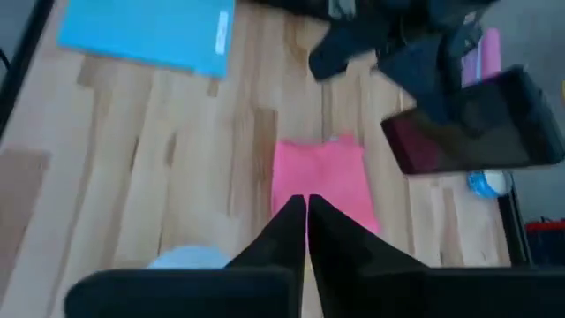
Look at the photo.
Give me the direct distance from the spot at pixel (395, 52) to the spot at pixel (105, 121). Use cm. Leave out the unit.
34.2
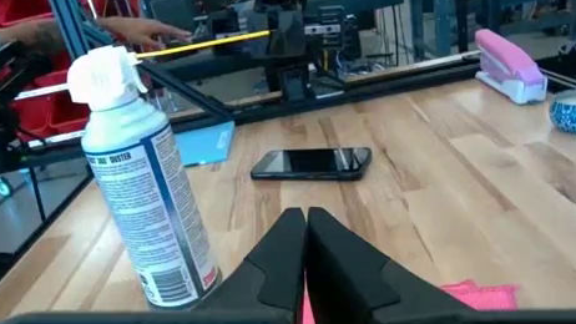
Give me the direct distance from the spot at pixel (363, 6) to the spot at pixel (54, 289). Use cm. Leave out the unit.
102.2
